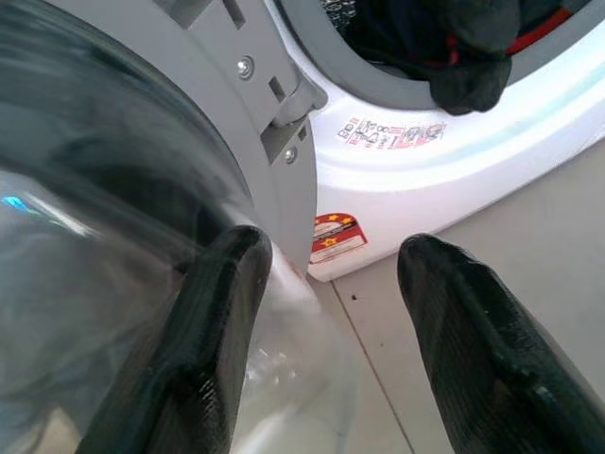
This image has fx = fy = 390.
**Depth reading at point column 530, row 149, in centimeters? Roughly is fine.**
40 cm

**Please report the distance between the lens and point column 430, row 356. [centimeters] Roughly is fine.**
8 cm

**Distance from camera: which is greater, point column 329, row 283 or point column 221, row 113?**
Point column 329, row 283

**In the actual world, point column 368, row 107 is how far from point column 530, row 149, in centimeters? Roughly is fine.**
22 cm

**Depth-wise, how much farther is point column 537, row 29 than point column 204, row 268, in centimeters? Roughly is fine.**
24 cm

